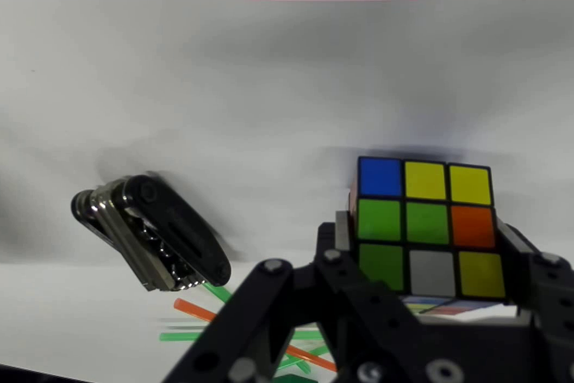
**So how far away from us is the black multitool in this picture?
[A] 13.3 centimetres
[B] 19.9 centimetres**
[B] 19.9 centimetres

**Could you tell me whether the black multitool would fit into a gap 1.8 centimetres wide?
[A] No
[B] Yes**
[A] No

**How long does the black multitool measure from end to end?
[A] 8.2 centimetres
[B] 4.6 centimetres**
[A] 8.2 centimetres

